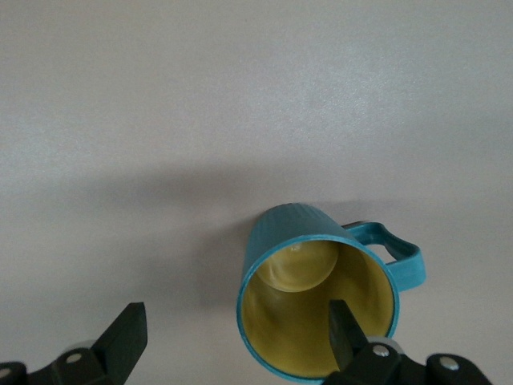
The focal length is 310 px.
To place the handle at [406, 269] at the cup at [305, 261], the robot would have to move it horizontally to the left in the image.
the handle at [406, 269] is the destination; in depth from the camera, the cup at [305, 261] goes closer
